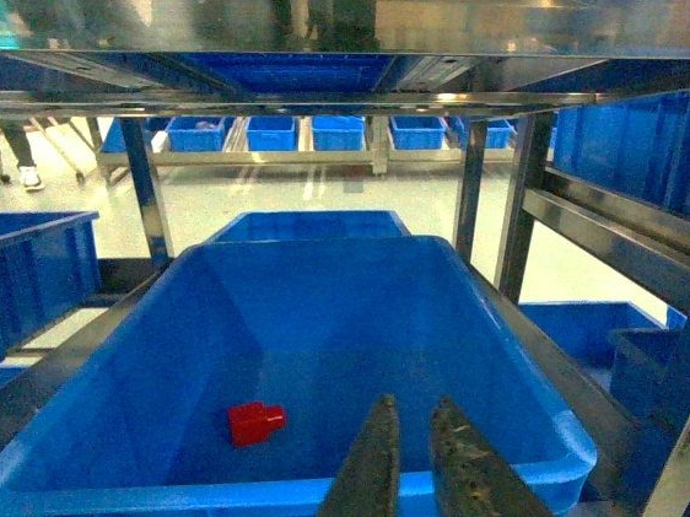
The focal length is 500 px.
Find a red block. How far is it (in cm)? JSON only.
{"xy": [257, 424], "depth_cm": 51.9}
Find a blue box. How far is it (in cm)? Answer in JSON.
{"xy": [104, 407], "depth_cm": 35.9}
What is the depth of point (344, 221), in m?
1.089
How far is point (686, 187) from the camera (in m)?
0.619
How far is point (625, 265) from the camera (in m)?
0.667
